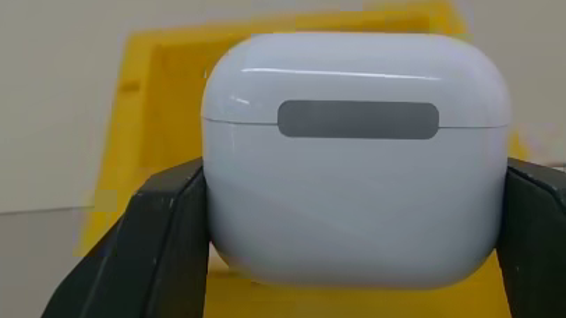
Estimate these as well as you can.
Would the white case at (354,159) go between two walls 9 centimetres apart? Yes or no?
Yes.
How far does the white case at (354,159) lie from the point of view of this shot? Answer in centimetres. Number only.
8.4
